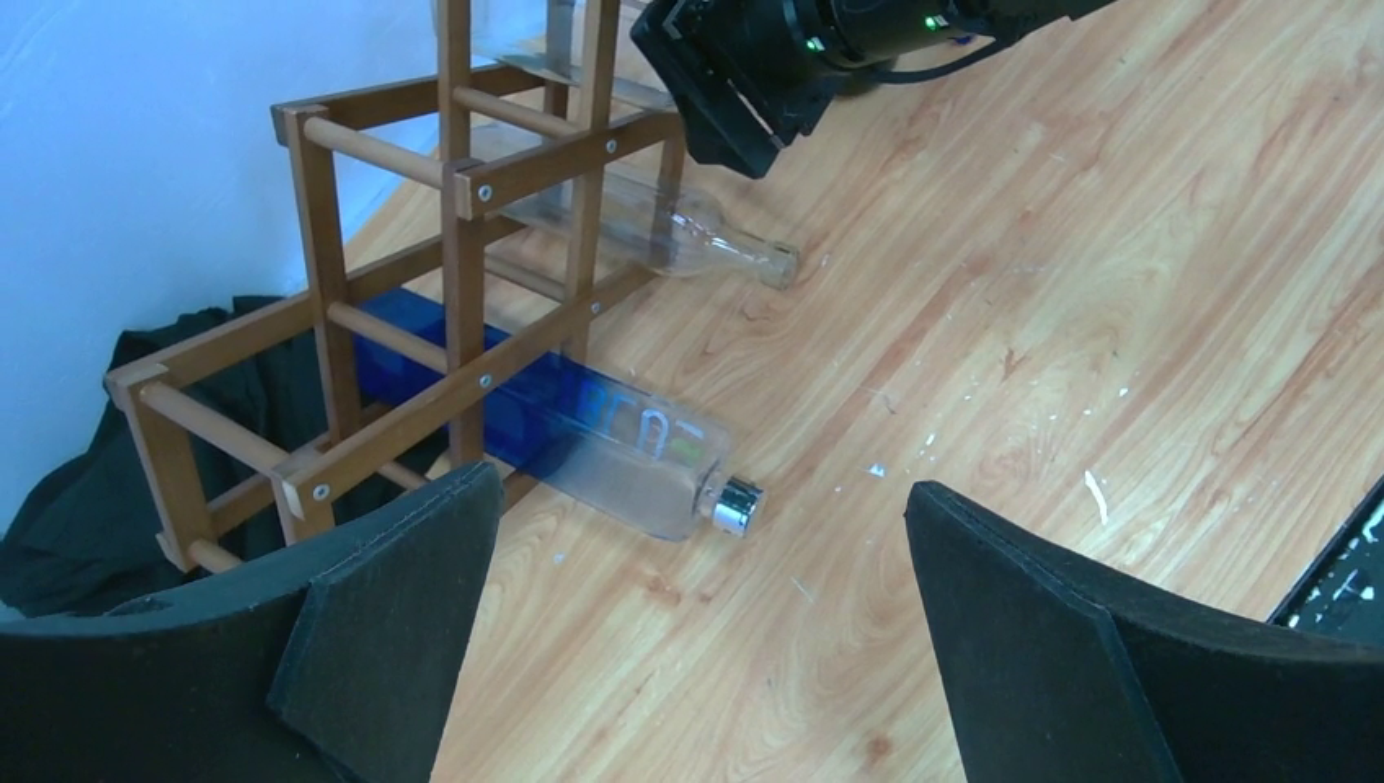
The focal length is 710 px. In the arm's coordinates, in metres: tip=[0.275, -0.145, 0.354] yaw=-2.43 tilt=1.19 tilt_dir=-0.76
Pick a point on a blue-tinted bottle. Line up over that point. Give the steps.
Blue-tinted bottle: at (604, 433)
Where the gripper would land: (829, 578)
Error right in the picture ≈ -0.123 m
Error up in the picture ≈ 0.078 m
Picture right, in the arm's axes = (cos(yaw), sin(yaw)) = (cos(-2.43), sin(-2.43)) = (-0.757, -0.653)
Picture up, in the arm's axes = (-sin(yaw), cos(yaw)) = (0.653, -0.757)
Move = error right × picture right + error up × picture up = -0.123 × (-0.757, -0.653) + 0.078 × (0.653, -0.757) = (0.144, 0.021) m
Goal = tip + move = (0.275, -0.145) + (0.144, 0.021) = (0.419, -0.124) m
Distance to move = √(0.144² + 0.021²) = 0.146 m
Lined up already (within 0.02 m)? 0.146 ≥ 0.02, so no
